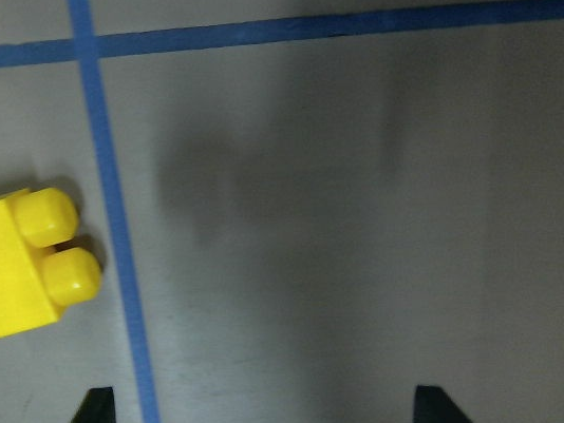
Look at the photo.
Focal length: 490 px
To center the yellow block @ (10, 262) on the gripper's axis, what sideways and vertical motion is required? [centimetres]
10.7 cm left, 3.3 cm up
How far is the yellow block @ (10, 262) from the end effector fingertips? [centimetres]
12.4 cm
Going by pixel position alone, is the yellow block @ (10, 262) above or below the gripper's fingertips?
above
